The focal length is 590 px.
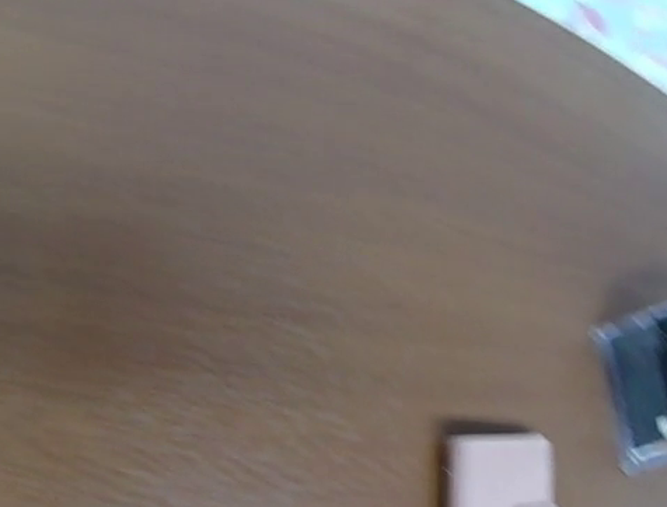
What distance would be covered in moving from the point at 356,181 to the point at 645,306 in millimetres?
265

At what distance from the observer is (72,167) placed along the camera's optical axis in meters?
0.254

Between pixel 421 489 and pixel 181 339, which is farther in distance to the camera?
pixel 421 489

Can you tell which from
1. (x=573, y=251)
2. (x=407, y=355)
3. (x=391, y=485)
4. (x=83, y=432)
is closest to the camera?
(x=83, y=432)

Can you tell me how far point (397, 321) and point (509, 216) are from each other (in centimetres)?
12.2

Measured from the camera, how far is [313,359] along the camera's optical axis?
275 mm

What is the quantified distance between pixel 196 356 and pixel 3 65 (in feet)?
0.583

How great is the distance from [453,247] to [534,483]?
145 millimetres

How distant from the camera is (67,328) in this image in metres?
0.229

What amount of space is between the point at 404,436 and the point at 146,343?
13.2cm

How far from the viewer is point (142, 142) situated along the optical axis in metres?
0.275

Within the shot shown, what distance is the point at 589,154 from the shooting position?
45.0 centimetres

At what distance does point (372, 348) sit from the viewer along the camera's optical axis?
0.292m

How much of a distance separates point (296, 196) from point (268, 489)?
14.5 cm

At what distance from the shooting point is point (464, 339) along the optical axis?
0.320 meters

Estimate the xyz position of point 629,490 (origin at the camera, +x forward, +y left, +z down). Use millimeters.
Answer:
(345, -209, 161)

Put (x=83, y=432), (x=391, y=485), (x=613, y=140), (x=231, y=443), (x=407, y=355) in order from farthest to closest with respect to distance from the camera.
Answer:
(x=613, y=140) > (x=407, y=355) > (x=391, y=485) > (x=231, y=443) > (x=83, y=432)

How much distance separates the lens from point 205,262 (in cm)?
26.8

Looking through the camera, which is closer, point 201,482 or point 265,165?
point 201,482

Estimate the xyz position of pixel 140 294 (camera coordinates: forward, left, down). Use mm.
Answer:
(249, 84, 18)

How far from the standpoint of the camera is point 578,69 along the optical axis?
0.502m

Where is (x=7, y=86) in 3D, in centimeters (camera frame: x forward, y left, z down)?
(25.2, 16.0, -8.5)
